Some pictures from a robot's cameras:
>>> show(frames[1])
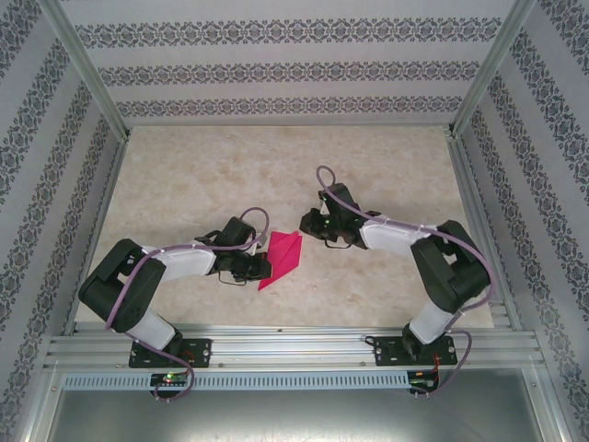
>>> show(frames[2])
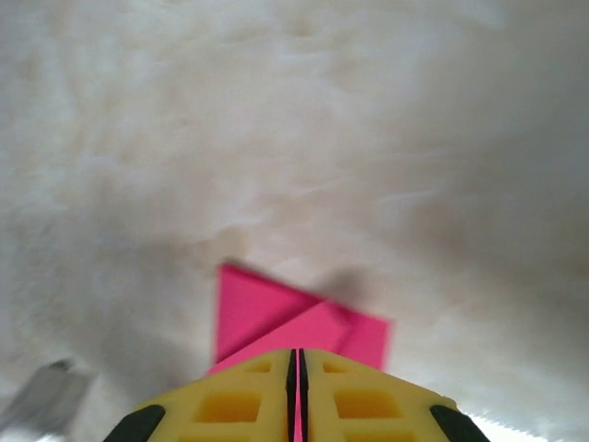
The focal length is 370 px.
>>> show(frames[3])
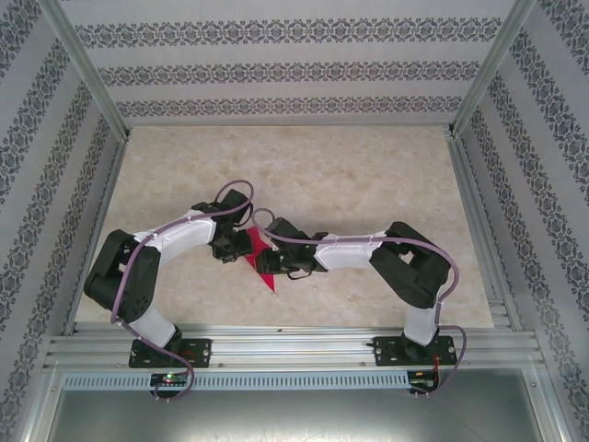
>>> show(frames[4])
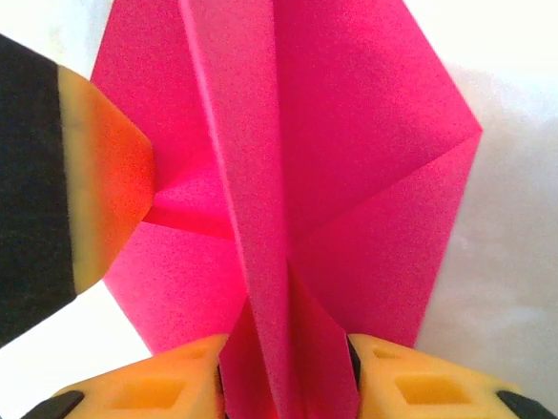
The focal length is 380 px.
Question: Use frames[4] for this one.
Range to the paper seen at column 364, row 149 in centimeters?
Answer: about 8.6cm

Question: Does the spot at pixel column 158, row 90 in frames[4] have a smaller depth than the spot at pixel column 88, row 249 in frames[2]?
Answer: yes

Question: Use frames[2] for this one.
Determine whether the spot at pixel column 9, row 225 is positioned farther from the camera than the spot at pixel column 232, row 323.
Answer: yes

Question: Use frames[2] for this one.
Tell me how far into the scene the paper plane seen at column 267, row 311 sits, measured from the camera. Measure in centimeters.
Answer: about 16.7cm

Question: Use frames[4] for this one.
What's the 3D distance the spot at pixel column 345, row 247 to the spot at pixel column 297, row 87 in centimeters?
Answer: about 4.1cm

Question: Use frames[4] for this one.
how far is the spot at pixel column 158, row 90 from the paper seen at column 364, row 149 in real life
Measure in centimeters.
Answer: about 7.6cm

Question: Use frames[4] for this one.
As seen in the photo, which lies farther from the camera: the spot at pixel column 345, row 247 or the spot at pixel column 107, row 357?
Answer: the spot at pixel column 107, row 357

